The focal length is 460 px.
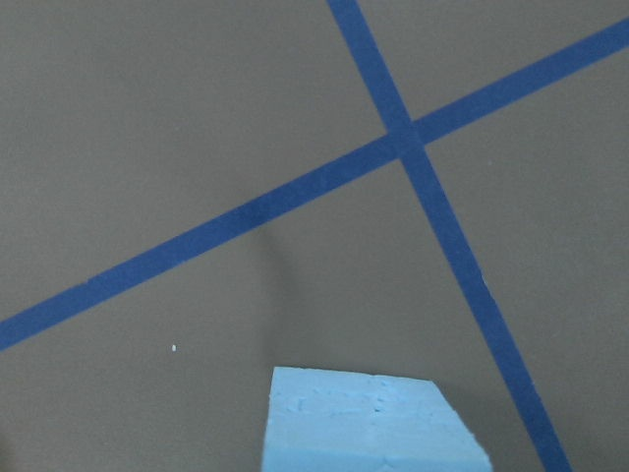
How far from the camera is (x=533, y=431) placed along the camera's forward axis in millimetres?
178

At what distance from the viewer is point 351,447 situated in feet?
0.371

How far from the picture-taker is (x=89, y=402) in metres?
0.173

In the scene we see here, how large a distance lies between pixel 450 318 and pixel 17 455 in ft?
0.571

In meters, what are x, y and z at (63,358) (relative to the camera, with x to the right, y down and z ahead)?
(-0.095, 0.045, 0.172)

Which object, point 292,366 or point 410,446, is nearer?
point 410,446

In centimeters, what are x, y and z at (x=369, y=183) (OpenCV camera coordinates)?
(2.0, -2.0, 17.1)

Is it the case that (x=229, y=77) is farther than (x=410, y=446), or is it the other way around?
(x=229, y=77)

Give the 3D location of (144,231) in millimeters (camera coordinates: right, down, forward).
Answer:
(-63, -2, 168)

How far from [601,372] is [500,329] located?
0.044m

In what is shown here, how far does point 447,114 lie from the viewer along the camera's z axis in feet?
0.556

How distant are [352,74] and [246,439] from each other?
0.144 m

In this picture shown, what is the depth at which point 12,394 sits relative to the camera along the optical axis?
0.564 feet

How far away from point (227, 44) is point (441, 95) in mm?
81

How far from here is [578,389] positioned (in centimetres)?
17.7

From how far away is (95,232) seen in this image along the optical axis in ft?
0.551

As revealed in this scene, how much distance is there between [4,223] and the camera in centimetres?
16.6

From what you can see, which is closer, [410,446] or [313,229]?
[410,446]

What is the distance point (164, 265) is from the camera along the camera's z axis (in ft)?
0.558

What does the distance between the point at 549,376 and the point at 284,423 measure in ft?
0.367

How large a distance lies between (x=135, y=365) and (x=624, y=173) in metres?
0.199
